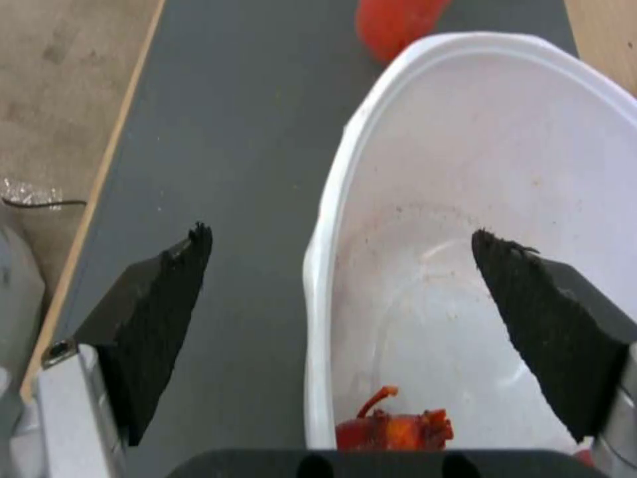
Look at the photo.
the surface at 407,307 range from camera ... 201 mm.
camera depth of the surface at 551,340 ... 89 mm.
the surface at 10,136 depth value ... 868 mm.
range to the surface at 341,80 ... 245 mm.
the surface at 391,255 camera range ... 208 mm.
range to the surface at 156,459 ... 142 mm.
